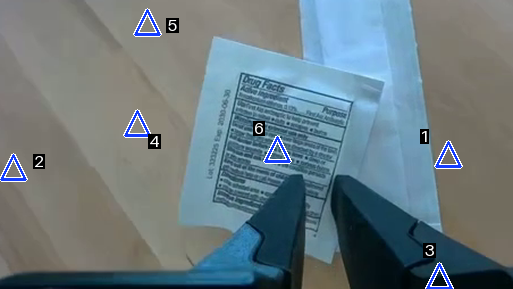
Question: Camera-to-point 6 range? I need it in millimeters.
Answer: 109 mm

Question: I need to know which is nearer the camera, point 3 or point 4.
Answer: point 3

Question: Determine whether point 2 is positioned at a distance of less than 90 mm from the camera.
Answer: nope

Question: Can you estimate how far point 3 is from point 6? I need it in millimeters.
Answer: 62 mm

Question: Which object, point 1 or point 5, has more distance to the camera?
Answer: point 5

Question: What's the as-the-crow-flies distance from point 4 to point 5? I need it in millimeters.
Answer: 34 mm

